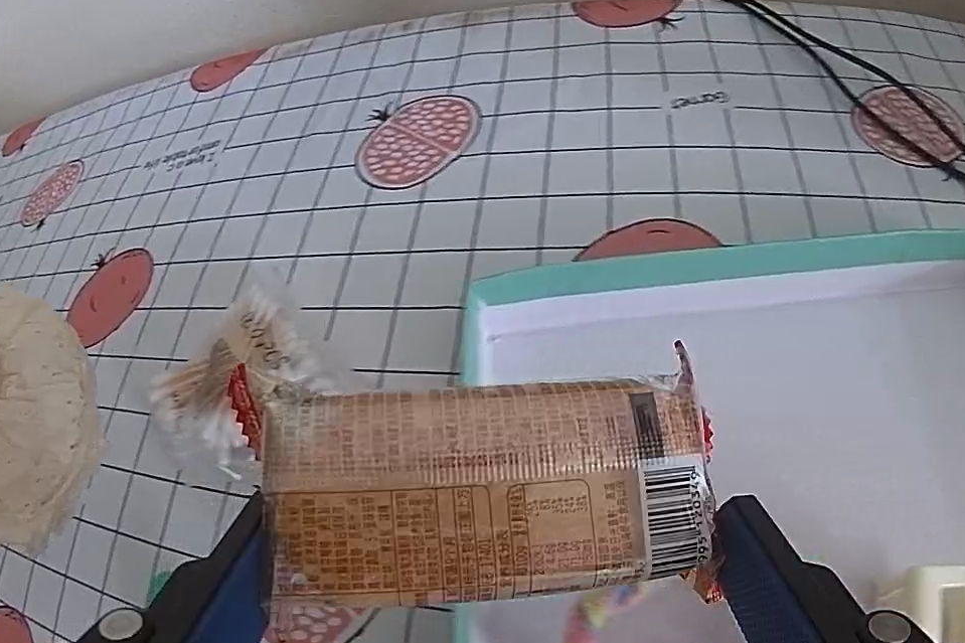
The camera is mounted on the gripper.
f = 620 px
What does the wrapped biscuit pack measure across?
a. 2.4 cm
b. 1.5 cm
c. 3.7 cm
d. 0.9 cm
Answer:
c
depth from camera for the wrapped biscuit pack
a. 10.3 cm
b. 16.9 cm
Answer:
a
